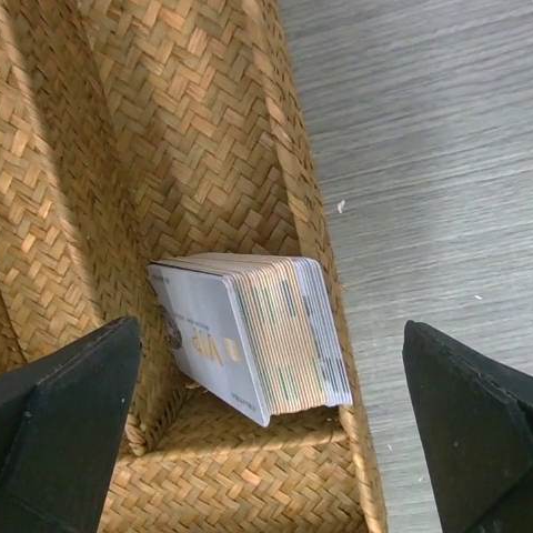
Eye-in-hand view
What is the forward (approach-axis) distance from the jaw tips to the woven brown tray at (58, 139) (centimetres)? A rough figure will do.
Roughly 6cm.
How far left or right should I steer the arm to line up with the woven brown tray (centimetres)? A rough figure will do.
Left by 8cm.
